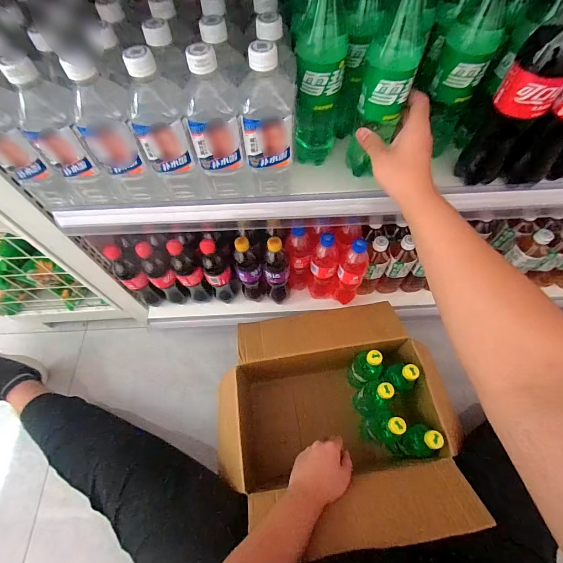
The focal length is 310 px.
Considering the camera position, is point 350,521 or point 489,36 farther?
point 350,521

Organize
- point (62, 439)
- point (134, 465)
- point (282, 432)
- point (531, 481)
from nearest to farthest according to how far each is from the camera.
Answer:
point (531, 481)
point (134, 465)
point (62, 439)
point (282, 432)

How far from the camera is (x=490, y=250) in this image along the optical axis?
347 mm

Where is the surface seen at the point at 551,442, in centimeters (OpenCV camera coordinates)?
(21.6, 13.0, 24.8)

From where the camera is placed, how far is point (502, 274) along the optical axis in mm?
330

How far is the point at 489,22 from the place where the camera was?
348mm

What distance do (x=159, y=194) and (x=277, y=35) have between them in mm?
262

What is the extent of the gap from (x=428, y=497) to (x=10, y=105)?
0.809 meters

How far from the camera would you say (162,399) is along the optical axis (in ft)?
3.238

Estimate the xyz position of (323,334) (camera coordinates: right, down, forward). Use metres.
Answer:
(0.099, 0.126, 0.734)

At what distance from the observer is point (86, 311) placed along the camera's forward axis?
2.861ft

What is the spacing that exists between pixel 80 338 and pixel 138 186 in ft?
2.391

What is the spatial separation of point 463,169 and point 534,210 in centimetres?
36.0

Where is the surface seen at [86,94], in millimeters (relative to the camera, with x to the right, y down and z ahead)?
(-218, -209, 346)

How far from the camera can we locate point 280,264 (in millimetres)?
679

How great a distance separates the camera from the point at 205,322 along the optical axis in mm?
892

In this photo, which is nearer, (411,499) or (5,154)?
(5,154)

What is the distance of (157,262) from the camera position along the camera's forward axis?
0.668 metres

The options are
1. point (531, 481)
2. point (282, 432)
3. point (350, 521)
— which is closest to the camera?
point (531, 481)

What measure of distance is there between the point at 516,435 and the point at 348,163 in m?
0.411

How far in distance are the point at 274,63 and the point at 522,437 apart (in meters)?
0.429

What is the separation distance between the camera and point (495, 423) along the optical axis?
0.304m

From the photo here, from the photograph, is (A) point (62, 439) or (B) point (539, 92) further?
(A) point (62, 439)
